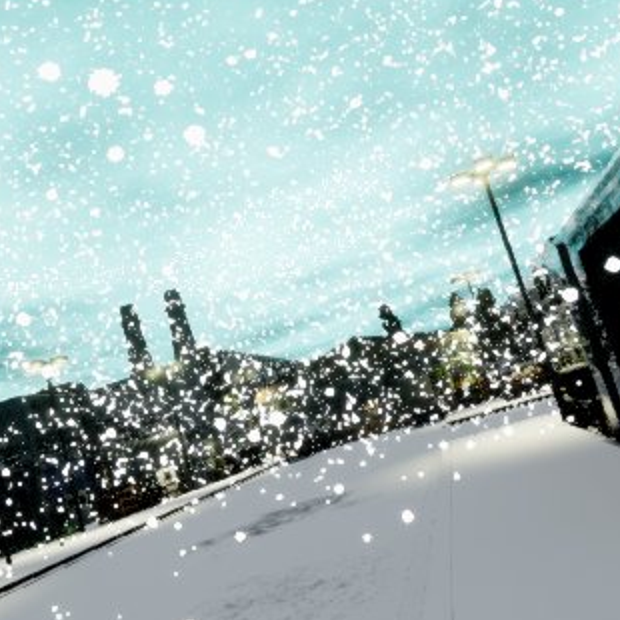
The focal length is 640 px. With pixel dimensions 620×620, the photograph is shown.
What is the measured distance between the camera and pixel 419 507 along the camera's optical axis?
51.2ft

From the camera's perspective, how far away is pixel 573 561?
747 centimetres

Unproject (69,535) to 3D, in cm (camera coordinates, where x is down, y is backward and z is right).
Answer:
(1436, -3988, -1531)

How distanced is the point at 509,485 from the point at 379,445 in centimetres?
3141

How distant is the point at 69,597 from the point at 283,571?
7.85 meters

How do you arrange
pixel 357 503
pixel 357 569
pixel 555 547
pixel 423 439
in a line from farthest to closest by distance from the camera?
pixel 423 439, pixel 357 503, pixel 357 569, pixel 555 547

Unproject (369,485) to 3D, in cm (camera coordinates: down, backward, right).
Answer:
(638, -2299, 212)

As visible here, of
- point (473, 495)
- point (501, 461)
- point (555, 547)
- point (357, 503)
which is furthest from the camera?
point (357, 503)

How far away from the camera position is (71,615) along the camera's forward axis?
14381 millimetres

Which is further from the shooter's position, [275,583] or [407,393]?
[407,393]

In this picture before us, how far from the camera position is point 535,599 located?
661 centimetres

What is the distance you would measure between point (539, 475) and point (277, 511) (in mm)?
11767

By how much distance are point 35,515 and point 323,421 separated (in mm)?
29968

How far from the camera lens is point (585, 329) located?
49.4 ft

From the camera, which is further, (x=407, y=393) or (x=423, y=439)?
(x=407, y=393)

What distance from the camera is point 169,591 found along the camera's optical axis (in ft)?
45.8

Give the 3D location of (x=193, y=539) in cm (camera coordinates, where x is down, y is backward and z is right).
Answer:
(800, -2191, -407)

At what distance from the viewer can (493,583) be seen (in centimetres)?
752

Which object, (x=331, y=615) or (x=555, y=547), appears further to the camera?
(x=331, y=615)

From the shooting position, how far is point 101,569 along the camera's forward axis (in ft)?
68.6

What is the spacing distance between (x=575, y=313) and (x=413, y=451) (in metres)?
17.8

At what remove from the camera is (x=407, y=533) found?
12988 mm

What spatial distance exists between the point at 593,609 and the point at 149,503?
140 feet
